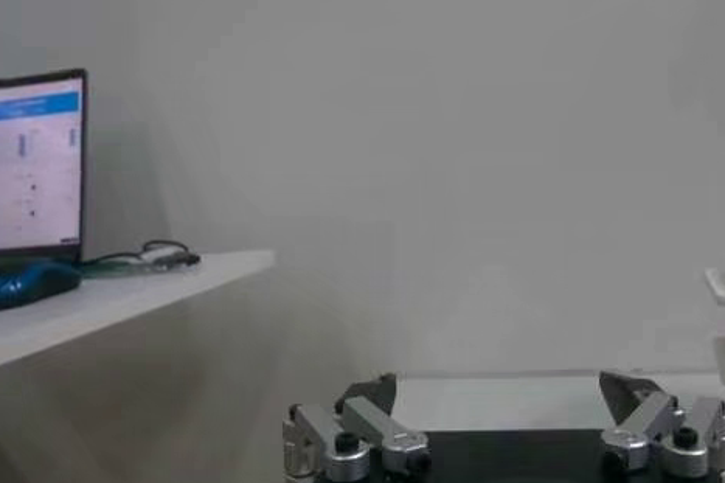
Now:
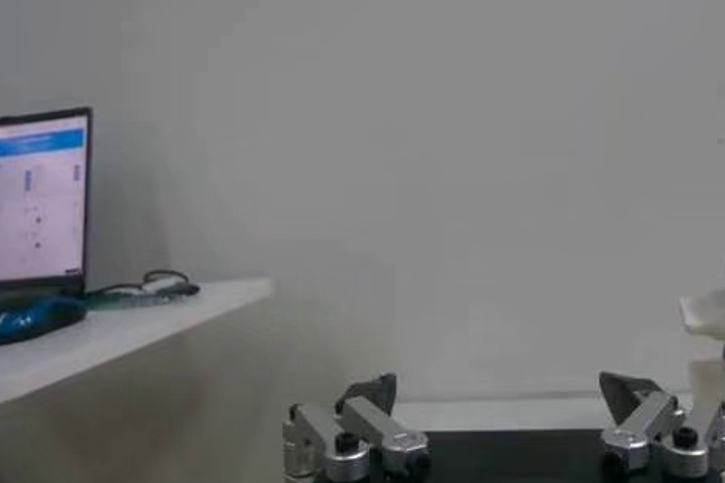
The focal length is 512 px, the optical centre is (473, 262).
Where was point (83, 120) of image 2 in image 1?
[77, 83]
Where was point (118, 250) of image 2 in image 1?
[117, 220]
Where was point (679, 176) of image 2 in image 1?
[699, 146]
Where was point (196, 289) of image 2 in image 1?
[196, 259]
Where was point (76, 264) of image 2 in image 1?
[73, 234]
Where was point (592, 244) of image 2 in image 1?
[606, 217]
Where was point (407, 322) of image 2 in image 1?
[414, 296]
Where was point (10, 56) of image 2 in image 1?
[0, 16]
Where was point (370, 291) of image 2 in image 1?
[375, 264]
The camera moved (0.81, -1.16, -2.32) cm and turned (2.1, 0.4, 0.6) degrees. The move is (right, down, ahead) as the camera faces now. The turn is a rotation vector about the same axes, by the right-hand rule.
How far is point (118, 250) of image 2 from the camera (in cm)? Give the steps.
Match in image 1: (117, 220)
Lens distortion: small
Without the rotation = (117, 220) rotated by (-2.1, -0.4, -0.6) degrees = (112, 242)
Shift in y = 242 − 250 = -8 px, too small to triangulate
Depth ≈ 80.4 cm
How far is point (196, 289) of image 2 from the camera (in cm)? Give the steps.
Match in image 1: (196, 259)
Lens distortion: small
Without the rotation = (196, 259) rotated by (-2.1, -0.4, -0.6) degrees = (191, 281)
Shift in y = 281 − 289 = -8 px, too small to triangulate
Depth ≈ 59.4 cm
